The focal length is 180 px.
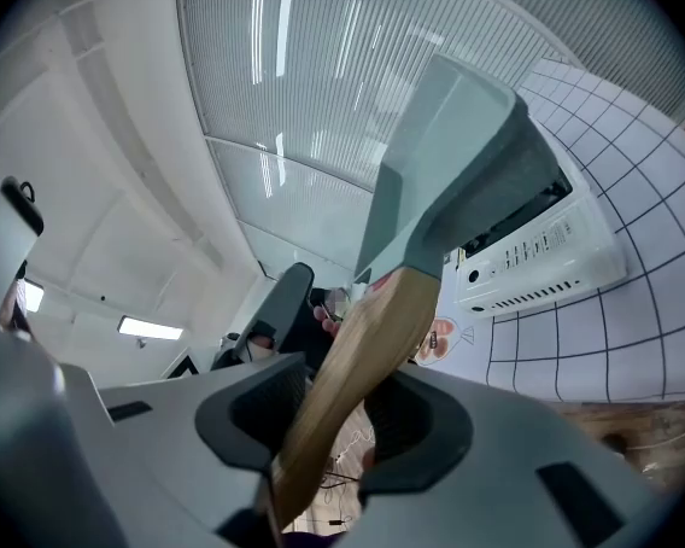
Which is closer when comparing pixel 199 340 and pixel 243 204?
pixel 243 204

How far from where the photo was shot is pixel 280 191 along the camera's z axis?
4.466 ft

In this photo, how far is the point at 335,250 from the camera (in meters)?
1.849

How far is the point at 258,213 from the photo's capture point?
1.783 m

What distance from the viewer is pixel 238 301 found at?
159.13 inches

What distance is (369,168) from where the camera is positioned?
0.924 meters

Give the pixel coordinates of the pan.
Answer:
[450,159]

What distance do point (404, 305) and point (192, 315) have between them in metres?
4.863

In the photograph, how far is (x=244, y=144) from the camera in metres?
1.025

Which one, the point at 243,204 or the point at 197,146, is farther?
the point at 243,204

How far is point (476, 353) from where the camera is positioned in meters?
0.271

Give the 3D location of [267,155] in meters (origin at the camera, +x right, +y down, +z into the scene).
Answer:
(-0.516, -0.815, 1.062)

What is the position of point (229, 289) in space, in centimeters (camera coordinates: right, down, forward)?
(-272.2, 37.2, 398.0)

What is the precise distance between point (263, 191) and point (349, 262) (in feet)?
3.628

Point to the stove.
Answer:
(546, 256)

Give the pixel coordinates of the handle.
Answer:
[353, 353]

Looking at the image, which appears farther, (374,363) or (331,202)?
(331,202)

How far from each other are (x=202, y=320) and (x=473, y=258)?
4920mm

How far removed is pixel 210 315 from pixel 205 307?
0.232m

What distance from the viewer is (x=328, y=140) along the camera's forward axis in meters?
0.851
